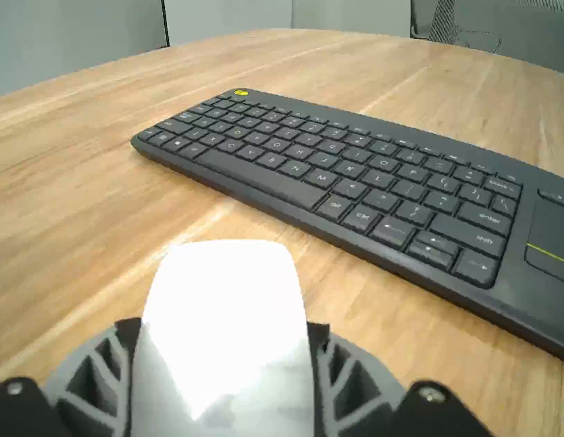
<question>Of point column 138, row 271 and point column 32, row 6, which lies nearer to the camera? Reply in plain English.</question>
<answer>Between point column 138, row 271 and point column 32, row 6, the one more in the foreground is point column 138, row 271.</answer>
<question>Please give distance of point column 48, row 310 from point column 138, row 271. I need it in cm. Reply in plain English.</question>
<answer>The distance from point column 48, row 310 to point column 138, row 271 is 4.5 centimetres.</answer>
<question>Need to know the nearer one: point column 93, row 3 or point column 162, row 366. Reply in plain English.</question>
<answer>The nearer to the camera, of point column 93, row 3 and point column 162, row 366, is point column 162, row 366.</answer>
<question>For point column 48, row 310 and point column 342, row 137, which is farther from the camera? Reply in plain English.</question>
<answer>Between point column 342, row 137 and point column 48, row 310, the one that lies farther from the camera is point column 342, row 137.</answer>
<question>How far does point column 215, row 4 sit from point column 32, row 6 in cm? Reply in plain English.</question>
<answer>The 3D distance between point column 32, row 6 and point column 215, row 4 comes to 102.9 centimetres.</answer>
